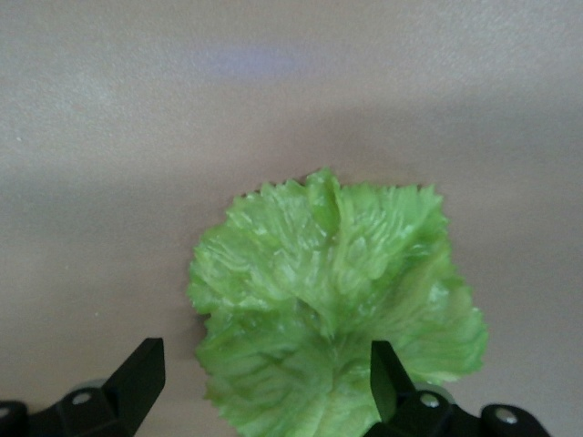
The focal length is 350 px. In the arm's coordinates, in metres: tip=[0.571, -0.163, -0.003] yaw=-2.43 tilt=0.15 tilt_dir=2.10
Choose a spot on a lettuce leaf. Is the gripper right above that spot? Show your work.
Lettuce leaf: pixel (316, 269)
Going straight down, the gripper lands at: (270, 348)
Gap right in the image: about 0.021 m
Gap up in the image: about 0.043 m
Image right, in the arm's axes = (cos(yaw), sin(yaw)) = (cos(-2.43), sin(-2.43)) = (-0.757, -0.653)
Image up, in the arm's axes = (-sin(yaw), cos(yaw)) = (0.653, -0.757)
Move = gap right * image right + gap up * image up = 0.021 * (-0.757, -0.653) + 0.043 * (0.653, -0.757) = (0.012, -0.046) m
New position = tip + move = (0.571, -0.163) + (0.012, -0.046) = (0.583, -0.209) m
Distance to move = sqrt(0.012^2 + (-0.046)^2) = 0.048 m
Lined up (within 0.02 m)? 0.048 >= 0.02, so no
